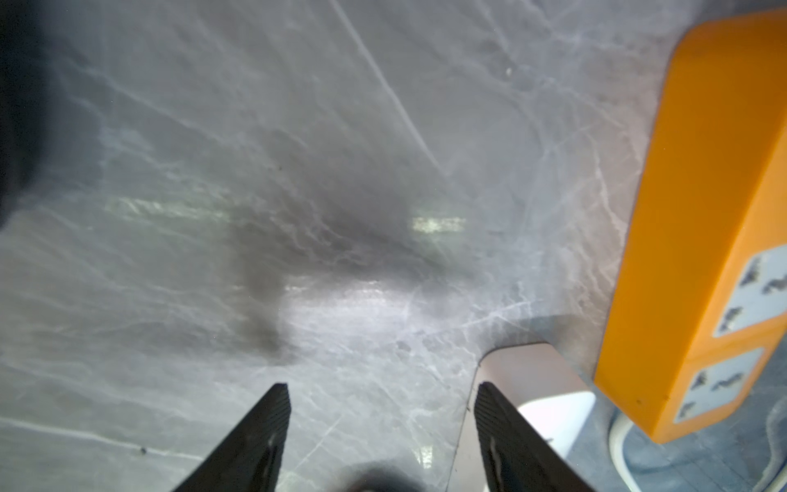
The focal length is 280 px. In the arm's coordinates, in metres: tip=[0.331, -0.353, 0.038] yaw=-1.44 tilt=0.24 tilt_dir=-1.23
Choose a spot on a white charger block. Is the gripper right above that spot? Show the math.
White charger block: pixel (528, 371)
Spot straight below the gripper: (374, 354)
Offset right in the image ~ 0.063 m
Offset up in the image ~ -0.009 m
Image right, in the arm's axes = (cos(yaw), sin(yaw)) = (cos(-1.44), sin(-1.44)) = (0.130, -0.991)
Image up, in the arm's axes = (-sin(yaw), cos(yaw)) = (0.991, 0.130)
Move = offset right * image right + offset up * image up = 0.063 * (0.130, -0.991) + (-0.009) * (0.991, 0.130) = (-0.001, -0.064) m
New position = tip + move = (0.331, -0.353) + (-0.001, -0.064) = (0.330, -0.417) m
Distance to move = sqrt((-0.001)**2 + (-0.064)**2) = 0.064 m
Lined up (within 0.02 m)? 0.064 >= 0.02, so no
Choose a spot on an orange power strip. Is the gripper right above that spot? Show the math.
Orange power strip: pixel (698, 318)
Spot straight below the gripper: (374, 354)
Offset right in the image ~ 0.109 m
Offset up in the image ~ 0.022 m
Image right, in the arm's axes = (cos(yaw), sin(yaw)) = (cos(-1.44), sin(-1.44)) = (0.130, -0.991)
Image up, in the arm's axes = (-sin(yaw), cos(yaw)) = (0.991, 0.130)
Move = offset right * image right + offset up * image up = 0.109 * (0.130, -0.991) + 0.022 * (0.991, 0.130) = (0.036, -0.105) m
New position = tip + move = (0.331, -0.353) + (0.036, -0.105) = (0.367, -0.458) m
Distance to move = sqrt(0.036**2 + (-0.105)**2) = 0.111 m
Lined up (within 0.02 m)? 0.111 >= 0.02, so no
